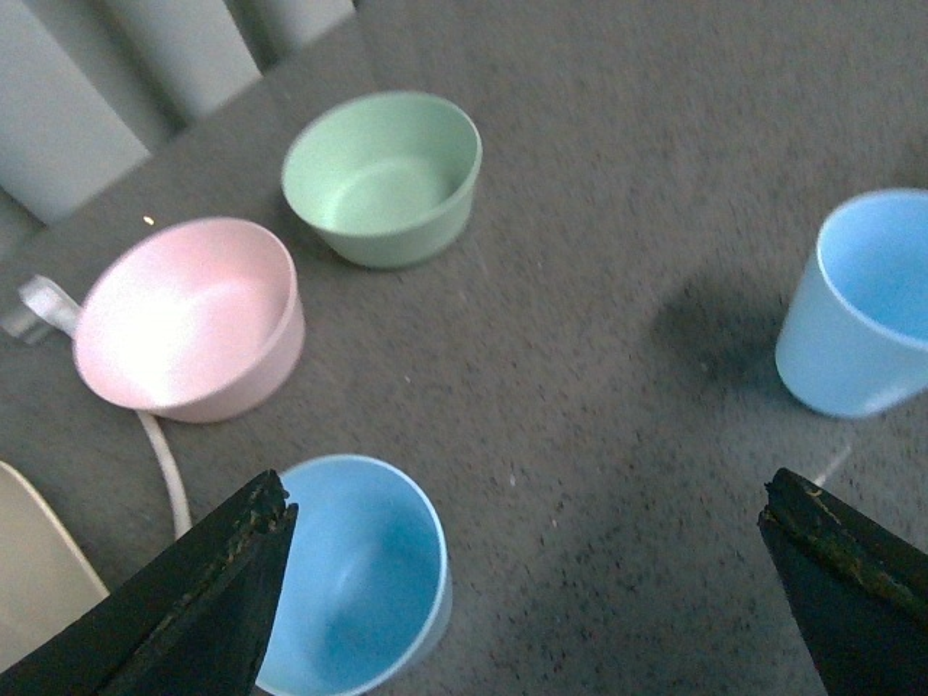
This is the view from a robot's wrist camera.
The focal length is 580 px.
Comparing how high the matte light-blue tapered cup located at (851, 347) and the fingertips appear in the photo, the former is higher.
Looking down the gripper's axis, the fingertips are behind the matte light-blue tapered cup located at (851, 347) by 11.7 centimetres.
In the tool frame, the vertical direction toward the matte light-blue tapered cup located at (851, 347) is down.
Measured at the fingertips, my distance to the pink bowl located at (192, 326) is 30.2 centimetres.
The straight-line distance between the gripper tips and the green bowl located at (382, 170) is 33.7 centimetres.
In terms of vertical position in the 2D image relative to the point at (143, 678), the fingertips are further up.
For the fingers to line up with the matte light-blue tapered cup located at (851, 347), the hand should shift 14.2 centimetres to the right.
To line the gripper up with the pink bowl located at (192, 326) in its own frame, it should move 17.1 centimetres to the left and 8.8 centimetres down.
